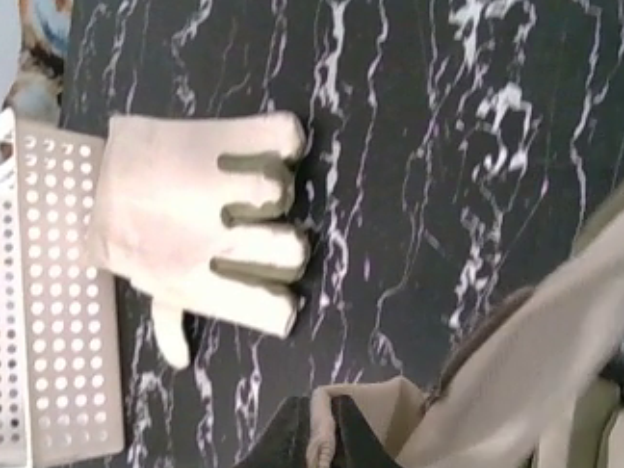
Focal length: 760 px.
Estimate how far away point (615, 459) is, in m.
0.292
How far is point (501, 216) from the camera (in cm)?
35.2
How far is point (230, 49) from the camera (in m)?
0.518
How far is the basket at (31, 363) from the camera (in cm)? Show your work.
True size ≈ 27.1 cm
Edge pixels: (22, 119), (36, 466)
Size in pixels = √((36 - 22)² + (466 - 119)²) = 347 px
Depth = focal length · true size / size in pixels = 760 · 27.1 / 347 = 59.4 cm
